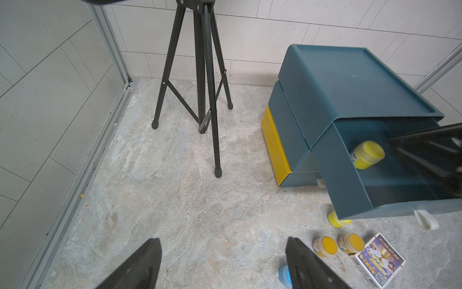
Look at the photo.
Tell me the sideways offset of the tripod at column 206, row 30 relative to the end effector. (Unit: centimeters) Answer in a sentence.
In the left-right direction, the tripod is displaced from the claw by 3 cm to the left.
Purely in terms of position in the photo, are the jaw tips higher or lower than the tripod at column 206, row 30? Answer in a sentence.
The jaw tips are lower in the photo.
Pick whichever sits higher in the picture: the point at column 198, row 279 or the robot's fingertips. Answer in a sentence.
In the picture, the robot's fingertips appear higher than the point at column 198, row 279.
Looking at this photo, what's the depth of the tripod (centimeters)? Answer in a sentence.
The tripod lies at roughly 24 cm from the camera.
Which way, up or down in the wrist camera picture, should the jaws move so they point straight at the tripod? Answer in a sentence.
To line up on the tripod, the camera view shows the gripper should go up.
